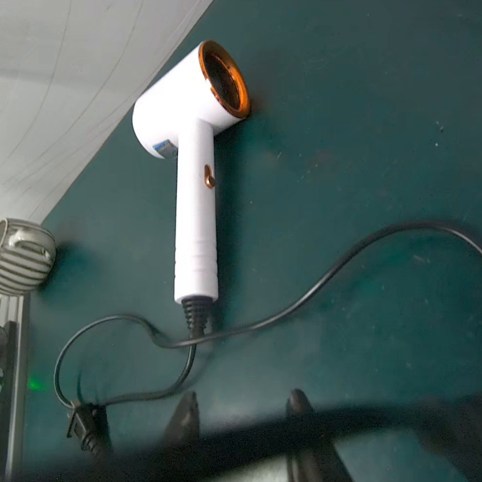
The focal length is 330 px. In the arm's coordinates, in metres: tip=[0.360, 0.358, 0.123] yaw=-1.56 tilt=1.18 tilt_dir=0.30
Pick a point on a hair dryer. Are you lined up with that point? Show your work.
Hair dryer: at (194, 102)
Going straight down, the gripper lands at: (363, 440)
Error right in the picture ≈ -0.083 m
Error up in the picture ≈ 0.257 m
Picture right, in the arm's axes = (cos(yaw), sin(yaw)) = (cos(-1.56), sin(-1.56)) = (0.011, -1.000)
Picture up, in the arm's axes = (-sin(yaw), cos(yaw)) = (1.000, 0.011)
Move = error right × picture right + error up × picture up = -0.083 × (0.011, -1.000) + 0.257 × (1.000, 0.011) = (0.256, 0.086) m
New position = tip + move = (0.360, 0.358) + (0.256, 0.086) = (0.616, 0.444) m
Length of the move = √(0.256² + 0.086²) = 0.270 m
Lined up (within 0.02 m)? 0.270 ≥ 0.02, so no
